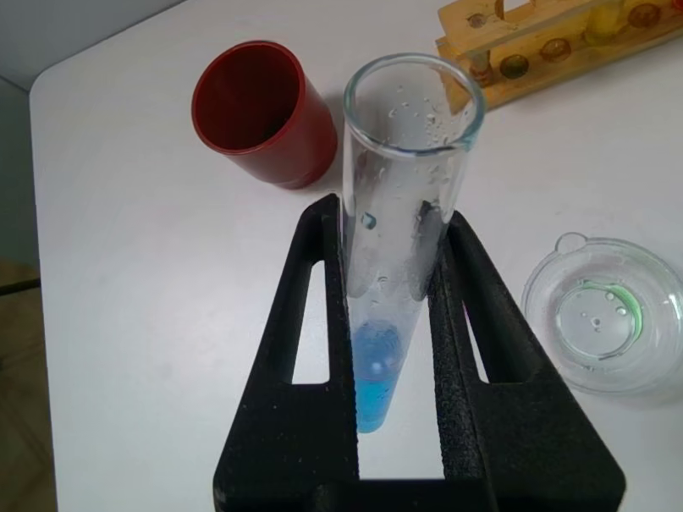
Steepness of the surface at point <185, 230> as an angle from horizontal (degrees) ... 0 deg
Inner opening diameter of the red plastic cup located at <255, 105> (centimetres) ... 7.6 centimeters
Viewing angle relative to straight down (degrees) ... 22 deg
